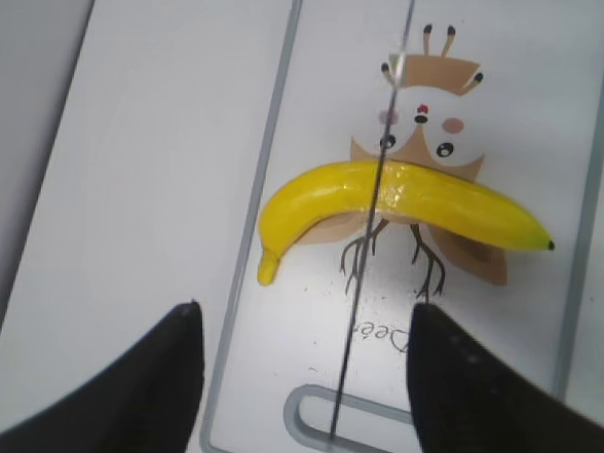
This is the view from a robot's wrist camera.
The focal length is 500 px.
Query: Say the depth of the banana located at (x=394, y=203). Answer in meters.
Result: Looks like 0.313 m.
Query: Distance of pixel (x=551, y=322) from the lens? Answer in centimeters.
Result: 31.7 cm.
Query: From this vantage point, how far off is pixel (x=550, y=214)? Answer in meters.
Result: Depth: 0.322 m.
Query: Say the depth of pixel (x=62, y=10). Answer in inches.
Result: Depth: 16.0 in.
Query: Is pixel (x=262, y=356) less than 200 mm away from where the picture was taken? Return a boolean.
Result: false
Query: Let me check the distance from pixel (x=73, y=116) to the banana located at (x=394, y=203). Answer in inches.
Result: Around 10.9 in, point to point.
